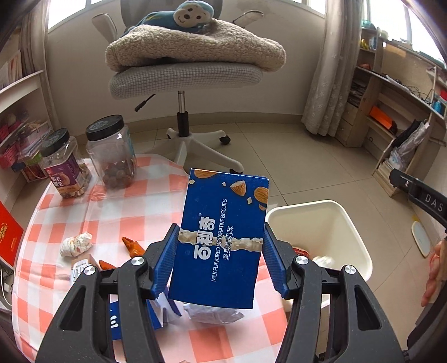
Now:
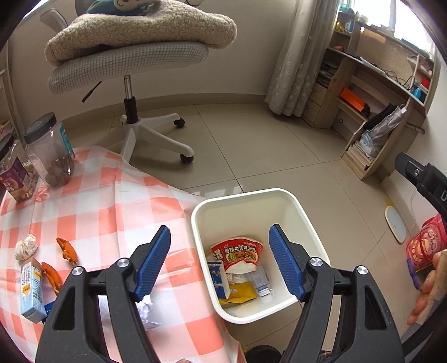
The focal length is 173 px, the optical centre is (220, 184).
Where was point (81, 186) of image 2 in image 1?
[148, 190]
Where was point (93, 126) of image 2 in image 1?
[136, 136]
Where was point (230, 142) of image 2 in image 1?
[273, 160]
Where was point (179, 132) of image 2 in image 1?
[225, 149]
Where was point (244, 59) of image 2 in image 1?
[281, 79]
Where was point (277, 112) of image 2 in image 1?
[314, 132]
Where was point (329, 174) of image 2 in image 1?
[362, 192]
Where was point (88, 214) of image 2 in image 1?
[159, 216]
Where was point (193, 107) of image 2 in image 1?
[235, 125]
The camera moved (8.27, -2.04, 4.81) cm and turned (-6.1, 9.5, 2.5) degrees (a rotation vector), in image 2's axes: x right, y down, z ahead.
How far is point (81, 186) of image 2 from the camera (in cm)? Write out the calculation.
Same point in image 1: (148, 190)
Lens distortion: too large to triangulate
Depth ≈ 29.1 cm
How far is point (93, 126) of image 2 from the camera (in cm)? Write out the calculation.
Same point in image 1: (136, 136)
Lens distortion: too large to triangulate
Depth ≈ 89.2 cm
